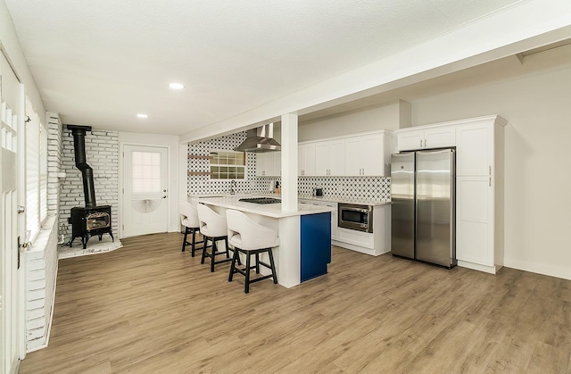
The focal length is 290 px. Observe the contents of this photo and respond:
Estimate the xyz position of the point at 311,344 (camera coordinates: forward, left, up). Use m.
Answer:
(2.28, -0.21, -1.25)

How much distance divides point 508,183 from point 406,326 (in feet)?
9.80

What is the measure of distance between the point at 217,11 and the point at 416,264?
165 inches

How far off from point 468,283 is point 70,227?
6.93 metres

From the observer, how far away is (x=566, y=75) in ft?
12.0

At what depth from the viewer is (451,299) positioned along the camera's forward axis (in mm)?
3123

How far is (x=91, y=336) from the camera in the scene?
95.0 inches

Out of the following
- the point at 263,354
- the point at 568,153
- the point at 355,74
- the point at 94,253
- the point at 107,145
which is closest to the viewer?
the point at 263,354

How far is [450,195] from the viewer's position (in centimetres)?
410

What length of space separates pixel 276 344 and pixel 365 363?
0.69 metres

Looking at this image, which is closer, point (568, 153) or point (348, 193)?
point (568, 153)

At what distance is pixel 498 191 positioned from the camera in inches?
158

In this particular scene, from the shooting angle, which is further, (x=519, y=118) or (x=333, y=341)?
(x=519, y=118)

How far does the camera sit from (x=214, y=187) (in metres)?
7.42

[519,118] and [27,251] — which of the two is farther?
[519,118]

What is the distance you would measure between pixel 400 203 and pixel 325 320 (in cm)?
267

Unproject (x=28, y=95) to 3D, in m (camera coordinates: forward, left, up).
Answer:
(2.64, 2.35, 0.83)

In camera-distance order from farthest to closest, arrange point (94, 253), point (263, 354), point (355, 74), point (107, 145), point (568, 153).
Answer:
point (107, 145)
point (94, 253)
point (568, 153)
point (355, 74)
point (263, 354)

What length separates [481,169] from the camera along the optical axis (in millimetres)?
3932

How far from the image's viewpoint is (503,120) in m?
4.02

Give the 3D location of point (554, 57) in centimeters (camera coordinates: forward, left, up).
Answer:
(337, -314, 151)

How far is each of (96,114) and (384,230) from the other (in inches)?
206

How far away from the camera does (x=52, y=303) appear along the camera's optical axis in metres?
2.97
